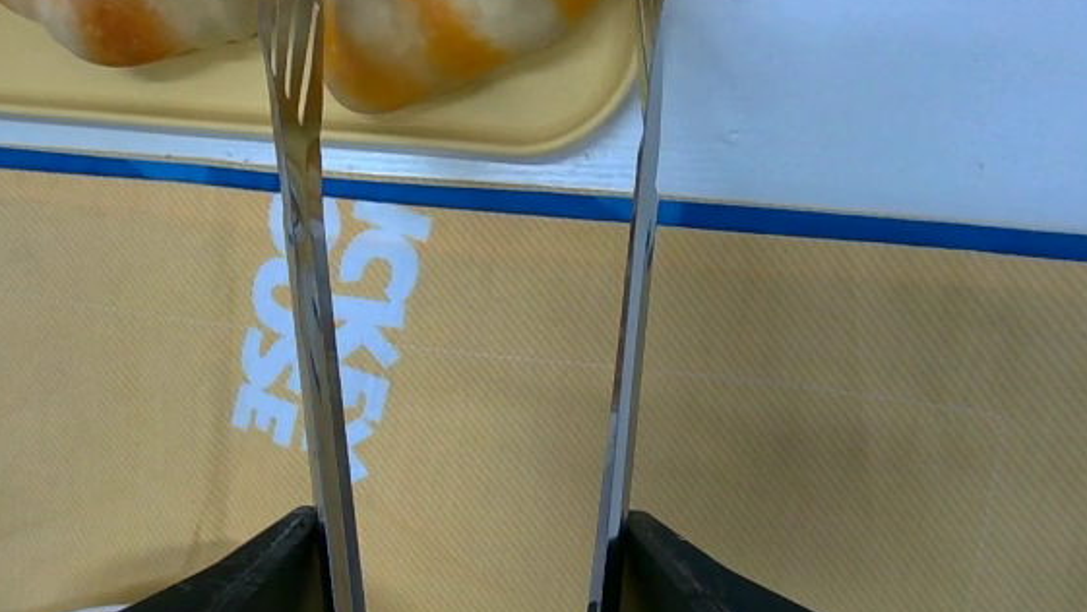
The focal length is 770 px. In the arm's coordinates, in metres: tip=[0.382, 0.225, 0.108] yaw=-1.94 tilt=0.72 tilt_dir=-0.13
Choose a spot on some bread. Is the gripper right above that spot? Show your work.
Bread: pixel (417, 24)
Where the gripper would land: (535, 432)
Gap right in the picture ≈ -0.029 m
Gap up in the picture ≈ 0.115 m
Picture right, in the arm's axes = (cos(yaw), sin(yaw)) = (cos(-1.94), sin(-1.94)) = (-0.361, -0.933)
Picture up, in the arm's axes = (-sin(yaw), cos(yaw)) = (0.933, -0.361)
Move = gap right × picture right + gap up × picture up = -0.029 × (-0.361, -0.933) + 0.115 × (0.933, -0.361) = (0.118, -0.014) m
Target = tip + move = (0.382, 0.225) + (0.118, -0.014) = (0.500, 0.211) m
Distance to move = √(0.118² + (-0.014)²) = 0.119 m
Lined up (within 0.02 m)? 0.119 ≥ 0.02, so no
